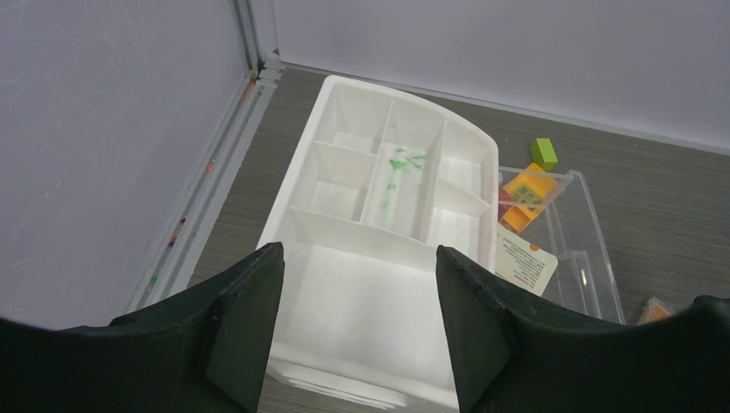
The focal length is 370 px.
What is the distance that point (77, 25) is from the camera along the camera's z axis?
0.346m

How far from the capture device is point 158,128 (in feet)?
1.634

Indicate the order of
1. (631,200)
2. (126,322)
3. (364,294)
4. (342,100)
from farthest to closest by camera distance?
(631,200), (342,100), (364,294), (126,322)

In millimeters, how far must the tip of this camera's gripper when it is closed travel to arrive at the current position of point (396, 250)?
138

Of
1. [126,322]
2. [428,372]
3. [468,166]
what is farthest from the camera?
[468,166]

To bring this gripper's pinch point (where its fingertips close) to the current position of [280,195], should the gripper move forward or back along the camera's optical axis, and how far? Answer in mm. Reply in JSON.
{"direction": "forward", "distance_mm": 112}

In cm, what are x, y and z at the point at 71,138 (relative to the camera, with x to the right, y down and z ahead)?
(-29.1, -6.9, 36.4)

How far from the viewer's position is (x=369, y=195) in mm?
300

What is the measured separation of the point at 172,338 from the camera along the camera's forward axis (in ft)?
0.207

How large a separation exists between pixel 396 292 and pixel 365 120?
0.157 metres

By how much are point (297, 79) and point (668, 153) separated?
690mm

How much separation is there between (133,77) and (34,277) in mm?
236

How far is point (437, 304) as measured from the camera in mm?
291

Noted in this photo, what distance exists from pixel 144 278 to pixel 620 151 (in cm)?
81.0

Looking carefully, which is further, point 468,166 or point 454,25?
point 454,25

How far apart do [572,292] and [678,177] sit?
0.461 metres

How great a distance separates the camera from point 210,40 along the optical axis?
575mm

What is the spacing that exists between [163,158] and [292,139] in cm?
19.5

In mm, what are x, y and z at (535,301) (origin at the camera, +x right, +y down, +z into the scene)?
(41, 22, 88)

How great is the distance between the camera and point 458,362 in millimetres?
114

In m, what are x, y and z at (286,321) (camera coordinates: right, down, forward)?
(-0.059, 0.084, 0.277)

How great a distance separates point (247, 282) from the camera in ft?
0.338

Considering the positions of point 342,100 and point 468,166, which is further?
point 468,166

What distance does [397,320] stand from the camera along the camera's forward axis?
11.18 inches

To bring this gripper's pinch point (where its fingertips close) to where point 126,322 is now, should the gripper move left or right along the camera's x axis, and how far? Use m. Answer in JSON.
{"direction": "left", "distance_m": 0.044}

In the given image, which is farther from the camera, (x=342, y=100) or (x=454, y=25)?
(x=454, y=25)

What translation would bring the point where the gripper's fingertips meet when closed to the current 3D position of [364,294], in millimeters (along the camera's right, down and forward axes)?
(2, 49, 142)
